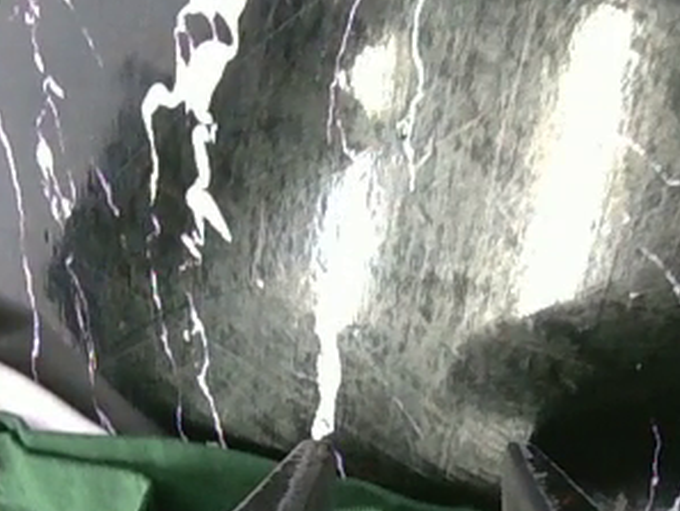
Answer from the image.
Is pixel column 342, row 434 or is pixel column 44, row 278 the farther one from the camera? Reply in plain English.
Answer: Looking at pixel column 342, row 434 and pixel column 44, row 278, the one further back is pixel column 44, row 278.
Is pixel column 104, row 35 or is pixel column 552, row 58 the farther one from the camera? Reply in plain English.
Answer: Looking at pixel column 104, row 35 and pixel column 552, row 58, the one further back is pixel column 104, row 35.
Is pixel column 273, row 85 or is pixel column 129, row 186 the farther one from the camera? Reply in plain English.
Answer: Looking at pixel column 273, row 85 and pixel column 129, row 186, the one further back is pixel column 129, row 186.
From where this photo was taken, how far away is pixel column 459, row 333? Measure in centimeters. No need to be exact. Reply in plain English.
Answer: The camera sees pixel column 459, row 333 at a depth of 15 cm.
